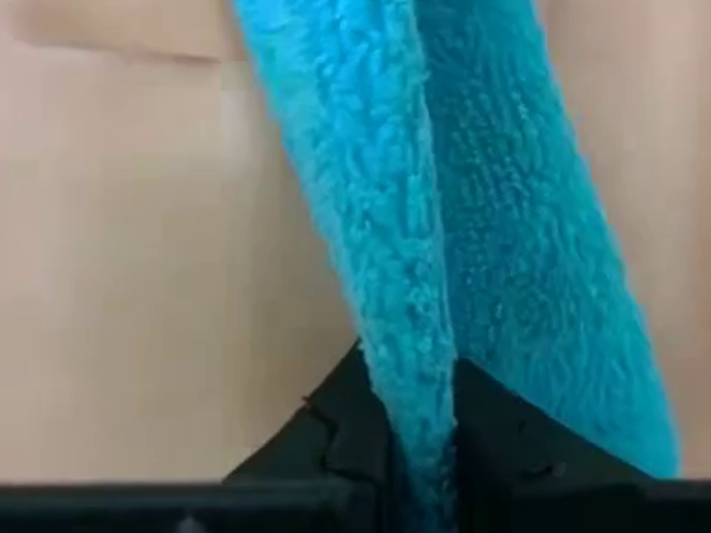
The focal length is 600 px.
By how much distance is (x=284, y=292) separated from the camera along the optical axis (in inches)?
4.21

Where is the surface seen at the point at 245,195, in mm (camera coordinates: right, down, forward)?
(-19, -12, 104)

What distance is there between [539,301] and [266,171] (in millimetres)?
56

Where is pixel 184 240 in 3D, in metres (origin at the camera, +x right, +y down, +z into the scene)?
(-0.029, -0.004, 0.102)

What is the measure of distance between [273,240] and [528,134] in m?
0.05

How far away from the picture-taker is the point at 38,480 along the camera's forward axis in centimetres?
10.2

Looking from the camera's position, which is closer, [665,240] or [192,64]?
[192,64]

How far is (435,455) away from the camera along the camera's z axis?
79mm

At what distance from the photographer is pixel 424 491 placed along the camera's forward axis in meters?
0.08

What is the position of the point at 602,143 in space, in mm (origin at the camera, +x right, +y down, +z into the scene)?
(49, -25, 120)

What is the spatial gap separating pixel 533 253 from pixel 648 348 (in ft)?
0.11

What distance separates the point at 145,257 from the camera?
0.10 metres

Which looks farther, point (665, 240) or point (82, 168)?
point (665, 240)

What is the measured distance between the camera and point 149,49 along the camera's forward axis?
0.10m

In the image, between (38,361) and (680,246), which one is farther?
(680,246)

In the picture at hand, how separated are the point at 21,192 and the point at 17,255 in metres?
0.01

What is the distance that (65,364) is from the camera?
0.10 metres

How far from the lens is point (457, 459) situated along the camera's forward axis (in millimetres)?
72

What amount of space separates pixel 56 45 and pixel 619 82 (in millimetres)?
104

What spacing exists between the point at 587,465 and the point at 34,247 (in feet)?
0.28

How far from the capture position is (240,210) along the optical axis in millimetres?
104
